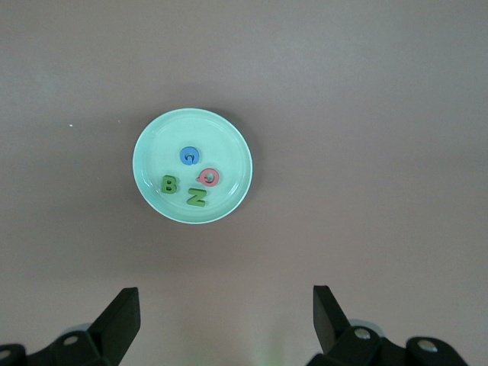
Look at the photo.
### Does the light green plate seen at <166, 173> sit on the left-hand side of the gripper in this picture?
yes

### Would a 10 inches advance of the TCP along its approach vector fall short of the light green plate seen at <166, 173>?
yes

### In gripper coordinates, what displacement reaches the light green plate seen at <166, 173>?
4.9 inches left; 1.5 inches up; 14.1 inches forward

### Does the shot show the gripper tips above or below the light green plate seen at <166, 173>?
below

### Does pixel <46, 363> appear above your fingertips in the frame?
no

